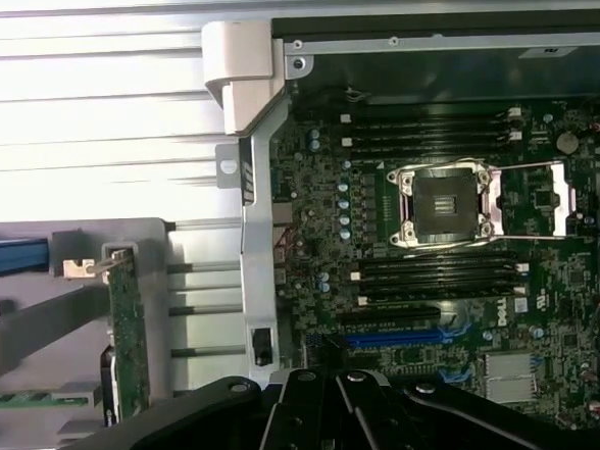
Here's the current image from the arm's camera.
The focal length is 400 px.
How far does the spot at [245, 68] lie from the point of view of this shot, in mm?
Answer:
203 millimeters
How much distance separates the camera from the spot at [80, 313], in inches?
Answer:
13 inches
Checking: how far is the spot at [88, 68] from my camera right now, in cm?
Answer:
37 centimeters
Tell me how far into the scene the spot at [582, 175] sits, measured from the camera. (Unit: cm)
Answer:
36 centimeters
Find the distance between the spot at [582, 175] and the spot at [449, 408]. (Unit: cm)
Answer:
36 centimeters
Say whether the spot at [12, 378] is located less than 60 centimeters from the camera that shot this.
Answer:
yes
